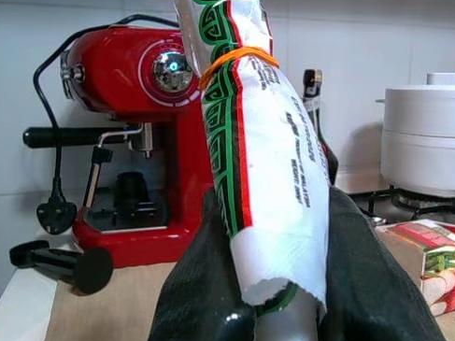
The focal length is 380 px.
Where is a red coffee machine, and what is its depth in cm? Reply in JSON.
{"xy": [129, 73], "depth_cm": 39.9}
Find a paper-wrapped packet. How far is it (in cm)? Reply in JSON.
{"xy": [266, 156], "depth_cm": 6.4}
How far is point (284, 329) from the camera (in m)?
0.061
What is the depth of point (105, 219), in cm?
48.6
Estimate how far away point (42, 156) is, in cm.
55.9
